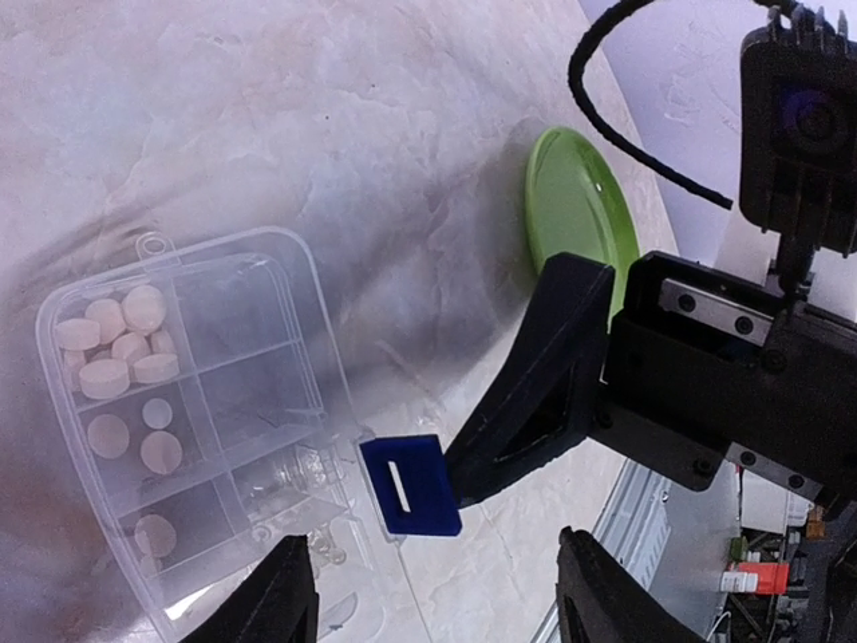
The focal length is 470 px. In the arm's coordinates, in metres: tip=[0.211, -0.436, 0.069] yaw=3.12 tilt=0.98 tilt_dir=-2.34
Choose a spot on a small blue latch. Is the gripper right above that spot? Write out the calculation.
Small blue latch: pixel (421, 508)
Where the gripper would land: (295, 514)
Offset right in the image ≈ 0.008 m
Offset up in the image ≈ 0.009 m
Image right, in the arm's axes = (cos(yaw), sin(yaw)) = (cos(3.12), sin(3.12)) = (-1.000, 0.022)
Image up, in the arm's axes = (-sin(yaw), cos(yaw)) = (-0.022, -1.000)
Move = offset right * image right + offset up * image up = 0.008 * (-1.000, 0.022) + 0.009 * (-0.022, -1.000) = (-0.008, -0.009) m
Target = tip + move = (0.211, -0.436) + (-0.008, -0.009) = (0.203, -0.445) m
Distance to move = sqrt((-0.008)^2 + (-0.009)^2) = 0.012 m
Lined up (within 0.02 m)? 0.012 < 0.02, so yes
